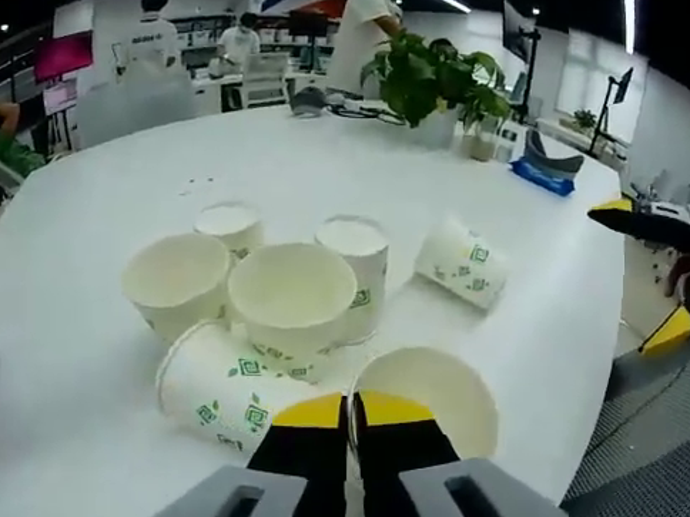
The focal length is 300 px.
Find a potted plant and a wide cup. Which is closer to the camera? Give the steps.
Potted plant: pixel (428, 84), depth ≈ 60.6 cm
Wide cup: pixel (456, 258), depth ≈ 26.2 cm
Depths: 26.2 < 60.6
Closer to the camera: wide cup
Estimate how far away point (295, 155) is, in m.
0.587
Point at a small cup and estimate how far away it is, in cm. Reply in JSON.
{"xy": [234, 222], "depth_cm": 21.6}
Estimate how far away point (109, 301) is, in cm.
23.8
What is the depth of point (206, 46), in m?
3.652
